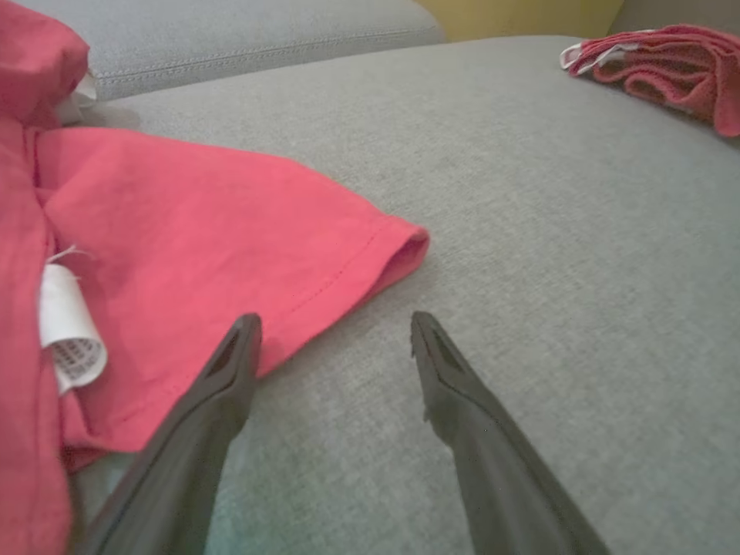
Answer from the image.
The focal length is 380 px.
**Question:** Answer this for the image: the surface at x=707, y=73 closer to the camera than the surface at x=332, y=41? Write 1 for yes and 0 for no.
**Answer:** 1

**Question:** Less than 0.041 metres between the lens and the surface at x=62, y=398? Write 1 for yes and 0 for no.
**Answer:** 0

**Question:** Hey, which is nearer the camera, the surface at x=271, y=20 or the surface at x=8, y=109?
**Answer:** That's the surface at x=8, y=109.

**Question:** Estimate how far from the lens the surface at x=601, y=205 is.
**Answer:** Maybe 0.188 metres.

